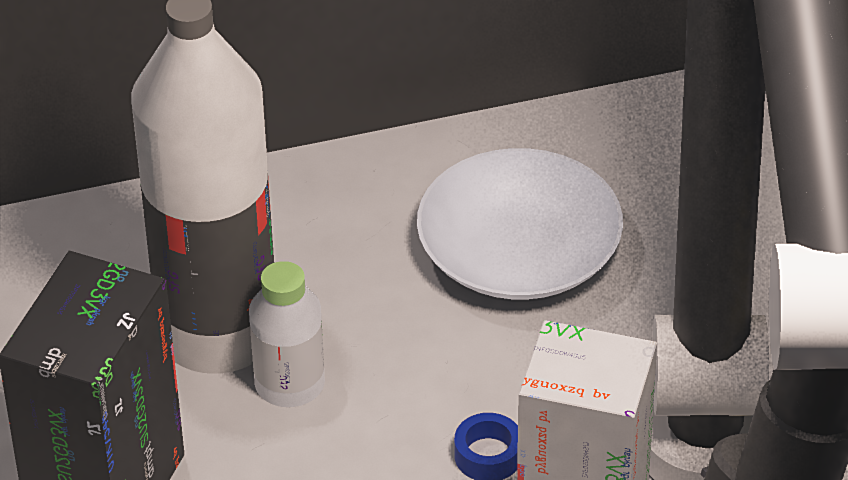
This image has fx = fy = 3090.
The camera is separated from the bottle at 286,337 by 7 ft.
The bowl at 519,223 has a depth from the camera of 8 ft.
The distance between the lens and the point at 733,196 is 6 ft.
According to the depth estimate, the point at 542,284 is 7 ft from the camera.
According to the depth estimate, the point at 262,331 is 7 ft from the camera.
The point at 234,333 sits 7 ft from the camera.
